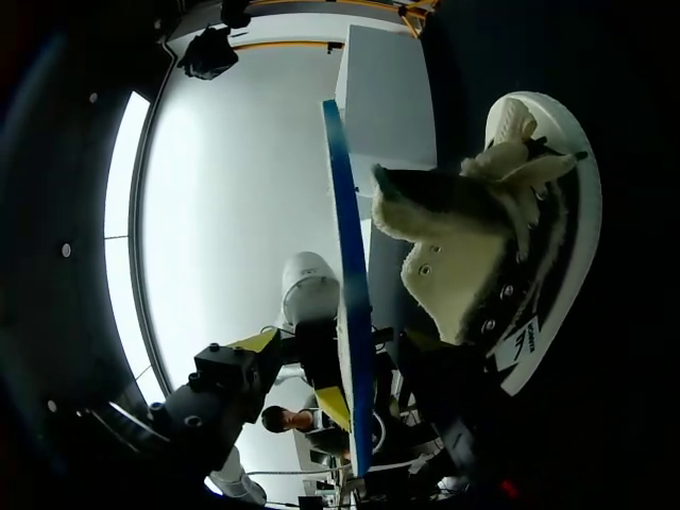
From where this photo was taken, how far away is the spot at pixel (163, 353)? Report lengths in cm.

The spot at pixel (163, 353) sits 148.5 cm from the camera.

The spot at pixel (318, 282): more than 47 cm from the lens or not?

Nope

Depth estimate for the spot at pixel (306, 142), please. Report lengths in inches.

In this image, the depth of the spot at pixel (306, 142) is roughly 56.4 in.

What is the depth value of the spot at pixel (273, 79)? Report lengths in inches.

From the lens, the spot at pixel (273, 79) is about 51.4 in away.

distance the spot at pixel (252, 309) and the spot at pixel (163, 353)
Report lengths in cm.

The Euclidean distance from the spot at pixel (252, 309) to the spot at pixel (163, 353) measures 120.3 cm.

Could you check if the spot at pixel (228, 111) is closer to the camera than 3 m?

Yep

